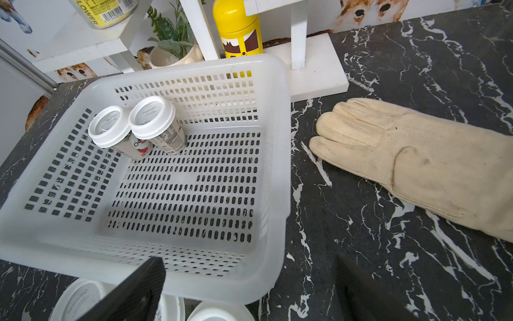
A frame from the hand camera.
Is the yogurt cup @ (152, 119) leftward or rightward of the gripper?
Left
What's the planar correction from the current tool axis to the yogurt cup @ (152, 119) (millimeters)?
142 millimeters to the left / 23 millimeters up
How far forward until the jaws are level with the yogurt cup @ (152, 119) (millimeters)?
196 millimeters
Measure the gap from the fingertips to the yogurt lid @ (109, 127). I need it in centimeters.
31.9 centimeters
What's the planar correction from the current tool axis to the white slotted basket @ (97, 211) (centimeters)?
25.6 centimeters to the left / 11.5 centimeters down
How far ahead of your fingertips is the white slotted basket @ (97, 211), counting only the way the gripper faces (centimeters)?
17.1 centimeters
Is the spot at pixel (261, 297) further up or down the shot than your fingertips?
Down
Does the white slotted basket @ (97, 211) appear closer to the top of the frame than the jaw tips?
Yes
